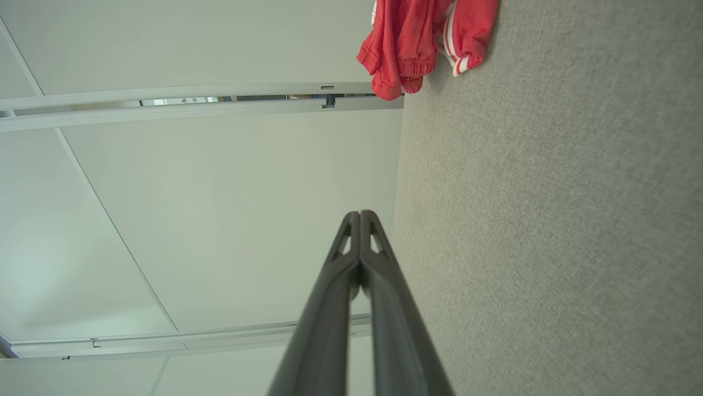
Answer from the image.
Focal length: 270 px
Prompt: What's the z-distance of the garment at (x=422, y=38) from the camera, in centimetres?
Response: ~21.7 centimetres

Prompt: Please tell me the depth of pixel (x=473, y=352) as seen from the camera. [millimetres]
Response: ~252 millimetres

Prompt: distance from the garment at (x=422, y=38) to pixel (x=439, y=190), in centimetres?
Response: ~14.8 centimetres

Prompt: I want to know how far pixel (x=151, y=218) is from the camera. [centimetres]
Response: ~83.2 centimetres

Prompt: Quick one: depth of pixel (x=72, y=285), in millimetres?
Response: ~877 millimetres

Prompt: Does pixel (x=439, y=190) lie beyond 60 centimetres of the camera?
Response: No

